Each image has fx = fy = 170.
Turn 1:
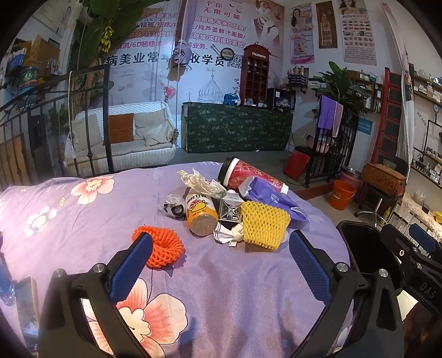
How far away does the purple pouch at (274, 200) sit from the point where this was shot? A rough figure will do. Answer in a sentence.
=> The purple pouch at (274, 200) sits about 16 in away.
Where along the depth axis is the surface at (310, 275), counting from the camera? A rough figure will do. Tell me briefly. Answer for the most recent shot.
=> 3 in or so.
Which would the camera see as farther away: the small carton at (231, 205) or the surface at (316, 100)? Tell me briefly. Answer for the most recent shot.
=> Farther: the surface at (316, 100)
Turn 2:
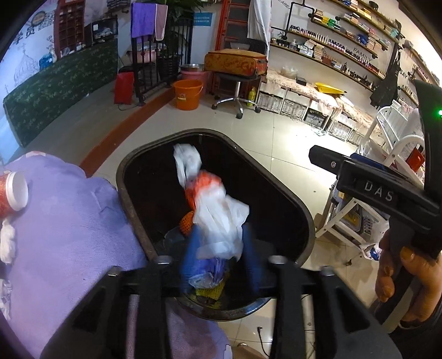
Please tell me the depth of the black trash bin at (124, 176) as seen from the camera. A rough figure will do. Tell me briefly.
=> Maybe 9 in.
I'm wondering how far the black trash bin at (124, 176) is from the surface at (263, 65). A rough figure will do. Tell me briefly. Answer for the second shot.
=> approx 61 in
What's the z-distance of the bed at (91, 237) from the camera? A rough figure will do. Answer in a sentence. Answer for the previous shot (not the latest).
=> The bed at (91, 237) sits about 10 in away.
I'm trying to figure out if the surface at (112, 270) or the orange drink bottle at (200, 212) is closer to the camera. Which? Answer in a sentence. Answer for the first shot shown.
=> The surface at (112, 270) is closer.
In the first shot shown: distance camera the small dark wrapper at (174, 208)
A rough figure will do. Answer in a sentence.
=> It's roughly 14 in from the lens.
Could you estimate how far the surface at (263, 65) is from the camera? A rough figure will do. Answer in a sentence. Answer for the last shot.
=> That's 48 in.
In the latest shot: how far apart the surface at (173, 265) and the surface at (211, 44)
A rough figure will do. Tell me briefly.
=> About 91 in.
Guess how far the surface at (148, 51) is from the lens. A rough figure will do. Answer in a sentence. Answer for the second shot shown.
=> That's 41 in.
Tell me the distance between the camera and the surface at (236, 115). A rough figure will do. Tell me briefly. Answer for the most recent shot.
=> Estimated at 63 in.
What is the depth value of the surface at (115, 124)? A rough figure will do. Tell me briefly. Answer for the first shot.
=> Close to 60 in.
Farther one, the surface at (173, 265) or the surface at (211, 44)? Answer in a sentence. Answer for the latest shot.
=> The farther one is the surface at (211, 44).
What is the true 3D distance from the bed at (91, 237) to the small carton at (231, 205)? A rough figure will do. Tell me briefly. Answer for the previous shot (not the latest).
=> Roughly 12 in.
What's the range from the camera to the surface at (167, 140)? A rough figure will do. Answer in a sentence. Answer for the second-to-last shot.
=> Its depth is about 58 in.
